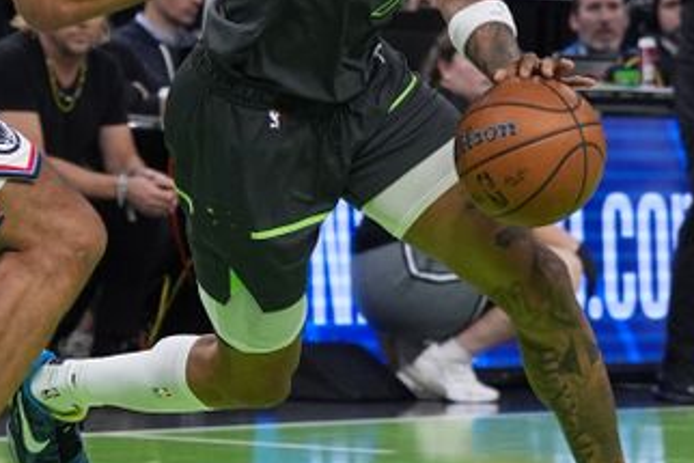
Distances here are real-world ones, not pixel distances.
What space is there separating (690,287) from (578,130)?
5.09 metres

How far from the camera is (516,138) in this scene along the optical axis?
5908 mm

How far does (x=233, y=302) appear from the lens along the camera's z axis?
6414 mm

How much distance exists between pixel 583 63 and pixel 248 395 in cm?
601

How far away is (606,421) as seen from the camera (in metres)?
6.15

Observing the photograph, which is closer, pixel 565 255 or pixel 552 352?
pixel 552 352

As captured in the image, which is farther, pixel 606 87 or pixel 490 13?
pixel 606 87

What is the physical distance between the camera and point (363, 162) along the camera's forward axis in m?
6.30

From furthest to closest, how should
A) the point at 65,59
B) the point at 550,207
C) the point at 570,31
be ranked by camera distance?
the point at 570,31 > the point at 65,59 > the point at 550,207

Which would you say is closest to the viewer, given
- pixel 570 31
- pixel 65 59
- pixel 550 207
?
pixel 550 207

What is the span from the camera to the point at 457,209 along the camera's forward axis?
6.22m

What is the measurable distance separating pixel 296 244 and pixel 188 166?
0.33 meters

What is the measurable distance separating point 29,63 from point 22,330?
5.17 meters

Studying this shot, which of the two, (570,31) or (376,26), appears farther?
(570,31)

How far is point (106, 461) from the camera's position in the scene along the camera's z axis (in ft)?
29.0

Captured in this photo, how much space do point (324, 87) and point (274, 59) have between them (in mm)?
131

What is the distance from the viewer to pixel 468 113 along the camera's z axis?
243 inches

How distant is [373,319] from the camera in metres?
11.2

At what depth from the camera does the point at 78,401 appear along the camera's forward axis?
22.3 ft

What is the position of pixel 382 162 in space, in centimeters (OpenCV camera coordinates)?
(8, -16, 628)

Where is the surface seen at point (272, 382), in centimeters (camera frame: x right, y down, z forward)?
(-18, 36, 661)

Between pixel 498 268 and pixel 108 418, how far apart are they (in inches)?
176

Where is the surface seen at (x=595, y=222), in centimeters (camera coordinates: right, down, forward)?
(108, -4, 1176)
